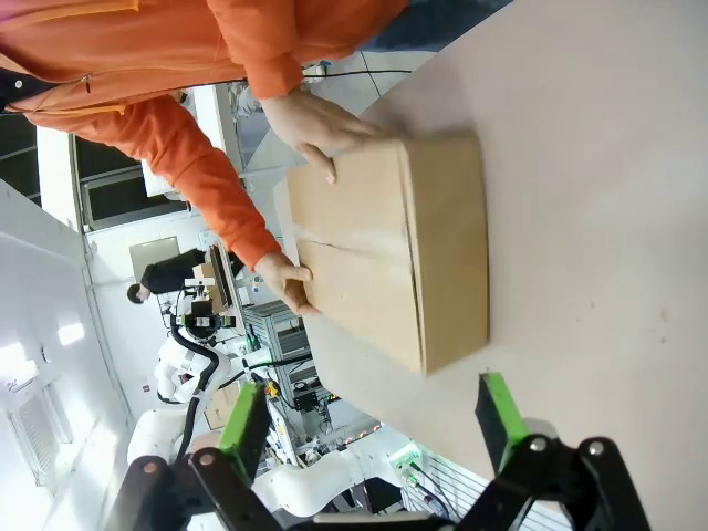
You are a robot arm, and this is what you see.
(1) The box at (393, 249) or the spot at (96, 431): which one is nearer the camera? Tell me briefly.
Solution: the box at (393, 249)
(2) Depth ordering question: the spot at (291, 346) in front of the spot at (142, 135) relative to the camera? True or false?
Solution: false
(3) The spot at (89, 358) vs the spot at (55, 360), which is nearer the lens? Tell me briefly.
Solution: The spot at (55, 360), I think.
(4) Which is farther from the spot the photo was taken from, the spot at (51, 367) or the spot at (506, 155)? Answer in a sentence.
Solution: The spot at (51, 367) is the more distant one.
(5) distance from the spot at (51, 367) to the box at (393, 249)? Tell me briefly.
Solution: Best guess: 363 cm.
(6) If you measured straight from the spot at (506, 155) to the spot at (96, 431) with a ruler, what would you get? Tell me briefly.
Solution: Approximately 446 cm.
